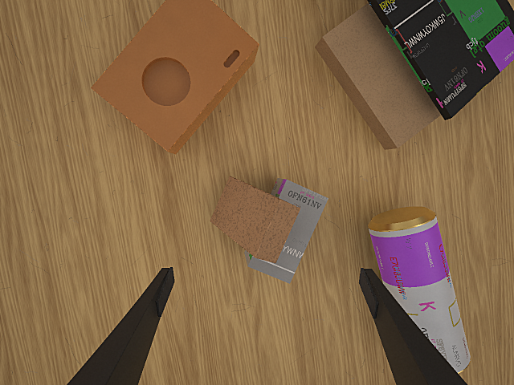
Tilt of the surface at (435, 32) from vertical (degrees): 75
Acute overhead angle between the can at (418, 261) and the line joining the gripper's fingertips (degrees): 74
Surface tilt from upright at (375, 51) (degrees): 90
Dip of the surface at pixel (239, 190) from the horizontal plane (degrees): 62
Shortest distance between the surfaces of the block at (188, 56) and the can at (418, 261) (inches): 6
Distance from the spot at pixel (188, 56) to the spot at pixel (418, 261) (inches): 9
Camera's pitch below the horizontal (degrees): 83
